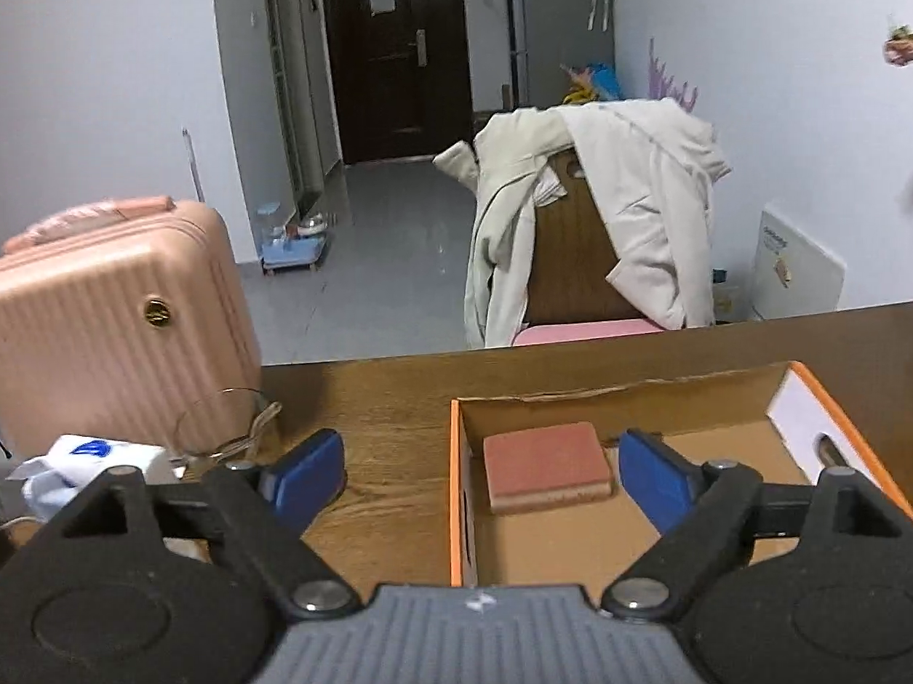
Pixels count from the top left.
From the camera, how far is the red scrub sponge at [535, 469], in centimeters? About 42.6 cm.
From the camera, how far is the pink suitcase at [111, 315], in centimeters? About 38.5 cm.
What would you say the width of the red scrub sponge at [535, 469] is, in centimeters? About 9.8 cm.
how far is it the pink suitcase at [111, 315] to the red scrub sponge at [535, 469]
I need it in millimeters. About 382 mm.
